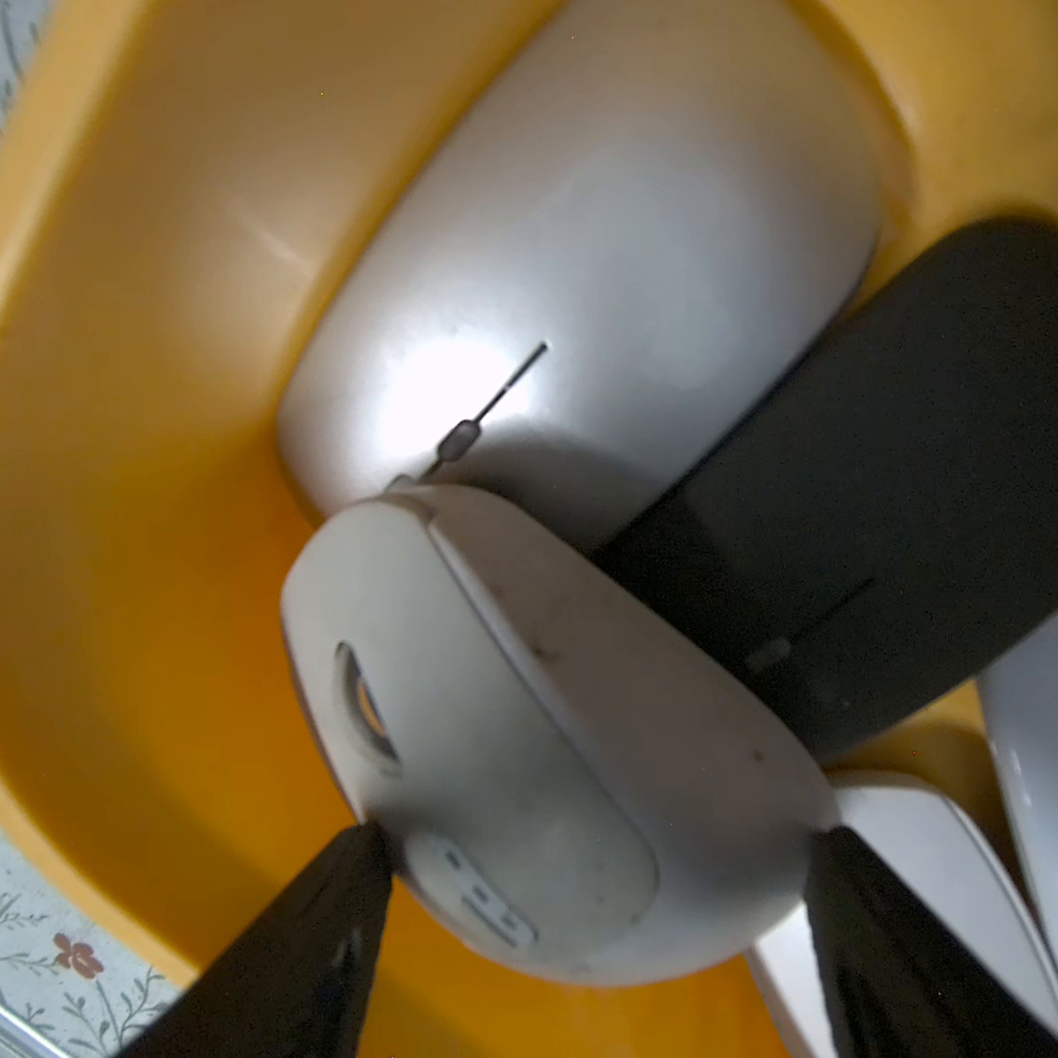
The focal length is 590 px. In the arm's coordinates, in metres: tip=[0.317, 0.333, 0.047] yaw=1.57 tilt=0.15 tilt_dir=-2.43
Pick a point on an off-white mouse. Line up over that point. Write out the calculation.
Off-white mouse: at (542, 733)
Spot straight below the gripper: (610, 858)
Offset right in the picture: about -0.009 m
Offset up in the picture: about 0.028 m
Picture right, in the arm's axes = (cos(yaw), sin(yaw)) = (cos(1.57), sin(1.57)) = (0.001, 1.000)
Picture up, in the arm's axes = (-sin(yaw), cos(yaw)) = (-1.000, 0.001)
Move = offset right * picture right + offset up * picture up = -0.009 * (0.001, 1.000) + 0.028 * (-1.000, 0.001) = (-0.028, -0.009) m
New position = tip + move = (0.317, 0.333) + (-0.028, -0.009) = (0.289, 0.324) m
Length of the move = sqrt((-0.028)^2 + (-0.009)^2) = 0.029 m
Lined up already (within 0.02 m)? 0.029 >= 0.02, so no
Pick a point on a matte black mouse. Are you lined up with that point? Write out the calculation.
Matte black mouse: at (926, 478)
Spot straight below the gripper: (610, 858)
Offset right in the picture: about 0.047 m
Offset up in the picture: about 0.054 m
Picture right, in the arm's axes = (cos(yaw), sin(yaw)) = (cos(1.57), sin(1.57)) = (0.001, 1.000)
Picture up, in the arm's axes = (-sin(yaw), cos(yaw)) = (-1.000, 0.001)
Move = offset right * picture right + offset up * picture up = 0.047 * (0.001, 1.000) + 0.054 * (-1.000, 0.001) = (-0.054, 0.047) m
New position = tip + move = (0.317, 0.333) + (-0.054, 0.047) = (0.263, 0.380) m
Length of the move = sqrt((-0.054)^2 + 0.047^2) = 0.072 m
Lined up (within 0.02 m)? 0.072 >= 0.02, so no
